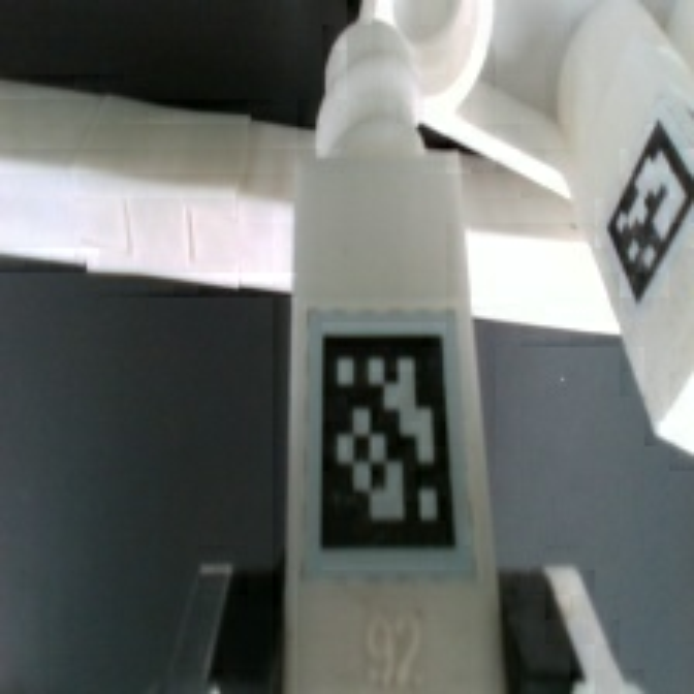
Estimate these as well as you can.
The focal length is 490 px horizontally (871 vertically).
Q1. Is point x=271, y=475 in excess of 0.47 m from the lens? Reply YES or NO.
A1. NO.

